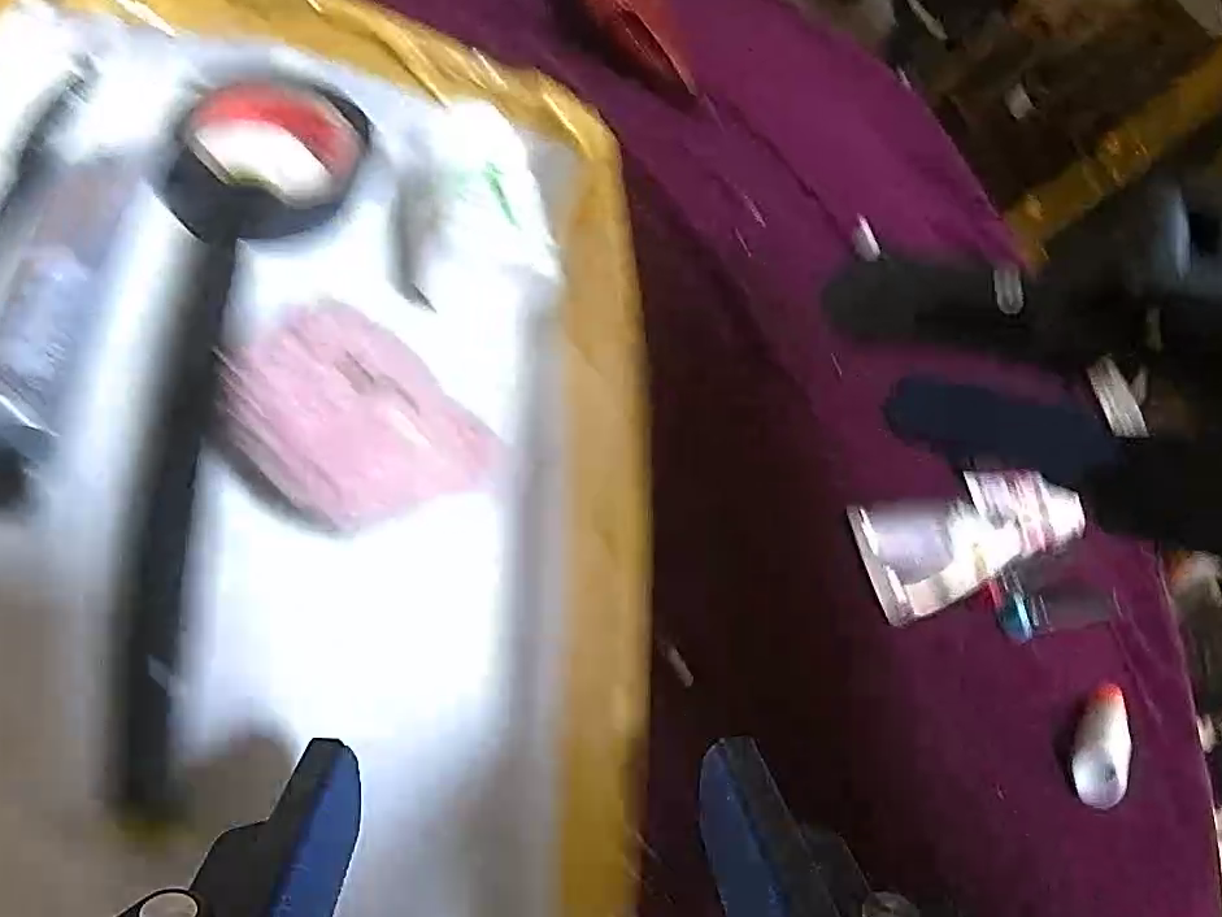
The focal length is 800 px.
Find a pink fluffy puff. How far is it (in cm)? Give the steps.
Pixel: (352, 420)
Edge pixels: (254, 338), (420, 504)
Span in the image = √((420 - 254)² + (504 - 338)²) = 235 px
Physical span ≈ 5.0 cm
Depth = focal length · physical span / span in the image = 800 · 5.0 / 235 = 17.0 cm
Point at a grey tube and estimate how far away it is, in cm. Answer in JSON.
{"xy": [40, 329], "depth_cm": 13.5}
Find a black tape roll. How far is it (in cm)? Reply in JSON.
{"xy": [268, 160], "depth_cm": 18.9}
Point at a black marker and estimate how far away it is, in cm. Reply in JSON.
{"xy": [177, 511], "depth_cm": 14.6}
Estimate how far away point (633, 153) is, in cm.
30.7
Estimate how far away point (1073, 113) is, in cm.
240.5
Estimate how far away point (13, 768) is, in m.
0.119
